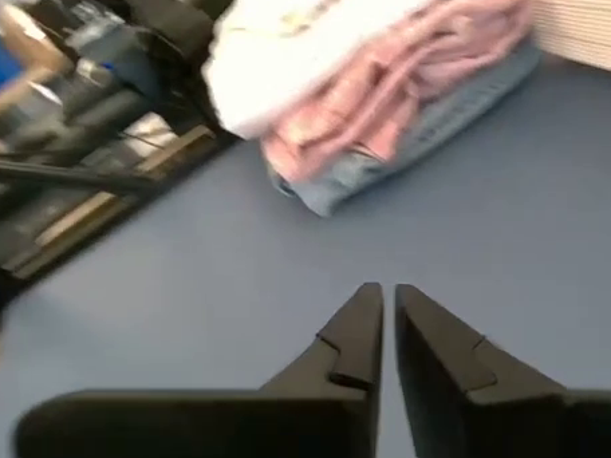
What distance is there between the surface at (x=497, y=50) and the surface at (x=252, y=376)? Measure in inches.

11.8

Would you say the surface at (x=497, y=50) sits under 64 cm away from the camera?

Yes.

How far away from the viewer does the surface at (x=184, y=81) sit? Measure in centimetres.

57.2

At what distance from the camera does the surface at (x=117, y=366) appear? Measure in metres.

0.365

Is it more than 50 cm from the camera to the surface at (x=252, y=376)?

No.

